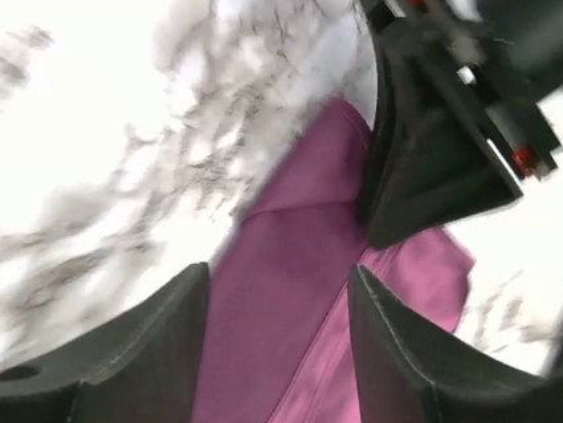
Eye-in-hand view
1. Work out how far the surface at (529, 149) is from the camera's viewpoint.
Estimated at 8 inches.
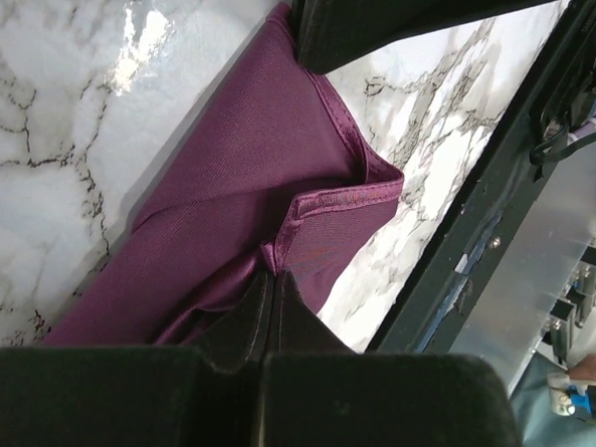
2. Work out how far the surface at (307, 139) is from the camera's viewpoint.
Estimated at 6 inches.
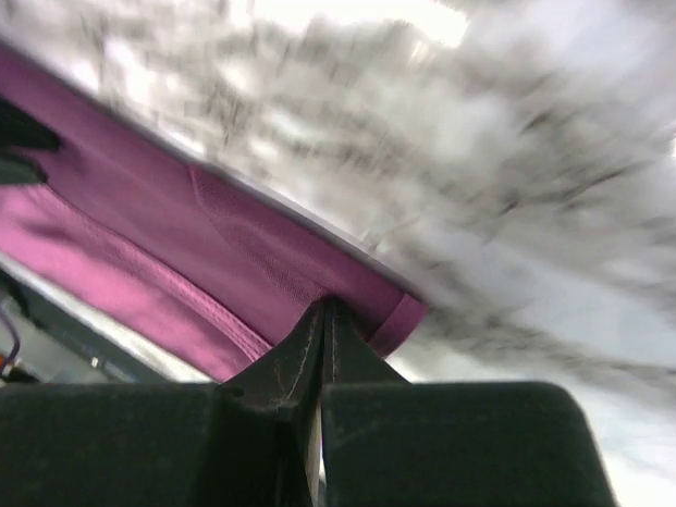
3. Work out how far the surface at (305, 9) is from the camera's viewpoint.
Estimated at 3 inches.
